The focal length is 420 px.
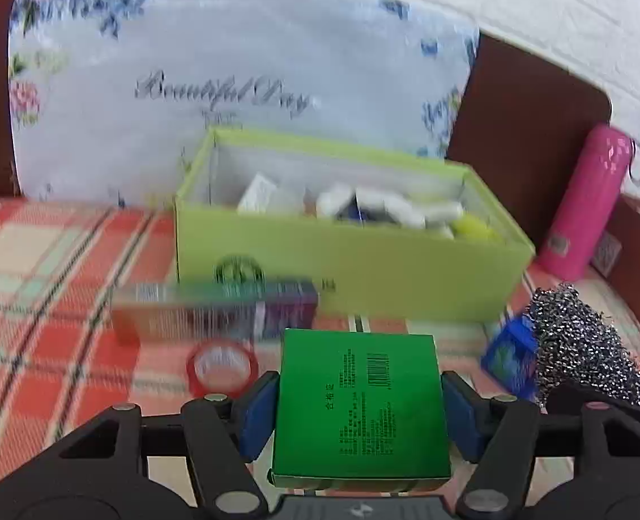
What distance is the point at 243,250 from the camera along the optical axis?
29.3 centimetres

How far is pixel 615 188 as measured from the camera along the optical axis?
0.40 m

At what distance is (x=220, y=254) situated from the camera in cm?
29.3

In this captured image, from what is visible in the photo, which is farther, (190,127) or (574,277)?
(574,277)

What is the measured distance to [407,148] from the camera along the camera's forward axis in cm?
42.8

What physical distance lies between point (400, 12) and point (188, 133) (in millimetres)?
238

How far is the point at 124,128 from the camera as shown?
1.259ft

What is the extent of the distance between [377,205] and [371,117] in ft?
0.37

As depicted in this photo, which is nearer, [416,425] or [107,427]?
[107,427]

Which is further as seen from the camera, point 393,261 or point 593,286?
point 593,286

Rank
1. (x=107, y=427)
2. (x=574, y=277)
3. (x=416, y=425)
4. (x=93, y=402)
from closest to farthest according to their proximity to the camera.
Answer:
(x=107, y=427), (x=416, y=425), (x=93, y=402), (x=574, y=277)

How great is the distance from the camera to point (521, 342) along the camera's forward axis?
0.939 ft

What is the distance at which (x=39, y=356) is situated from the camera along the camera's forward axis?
0.805ft

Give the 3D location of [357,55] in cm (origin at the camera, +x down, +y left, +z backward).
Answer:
(-19.6, -3.2, -36.9)

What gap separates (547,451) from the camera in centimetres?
8.6

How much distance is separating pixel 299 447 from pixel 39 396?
0.683 ft

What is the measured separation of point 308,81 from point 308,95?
0.54 inches

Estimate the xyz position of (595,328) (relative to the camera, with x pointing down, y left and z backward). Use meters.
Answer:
(0.030, -0.122, -0.157)

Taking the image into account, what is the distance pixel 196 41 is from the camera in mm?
346

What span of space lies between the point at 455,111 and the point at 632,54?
0.28m

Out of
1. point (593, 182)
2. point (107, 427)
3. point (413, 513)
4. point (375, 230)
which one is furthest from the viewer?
point (593, 182)

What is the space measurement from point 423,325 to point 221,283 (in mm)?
173

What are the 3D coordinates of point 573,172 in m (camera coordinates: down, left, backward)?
(-0.116, -0.319, -0.458)
